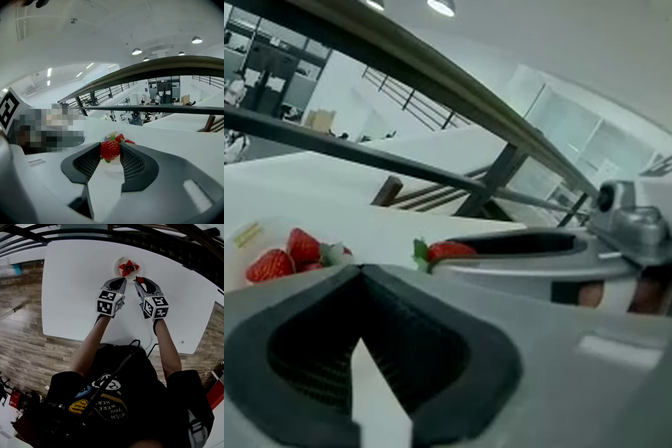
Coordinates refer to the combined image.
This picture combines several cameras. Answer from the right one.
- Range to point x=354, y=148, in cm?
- 43.4 centimetres or so.
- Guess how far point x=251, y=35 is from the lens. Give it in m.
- The depth is 4.036 metres.
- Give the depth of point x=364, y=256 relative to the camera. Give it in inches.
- Depth: 11.5 inches.
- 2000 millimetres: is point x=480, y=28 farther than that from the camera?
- yep
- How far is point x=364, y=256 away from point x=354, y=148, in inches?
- The distance is about 9.6 inches.
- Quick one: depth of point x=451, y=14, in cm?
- About 337.7 centimetres.
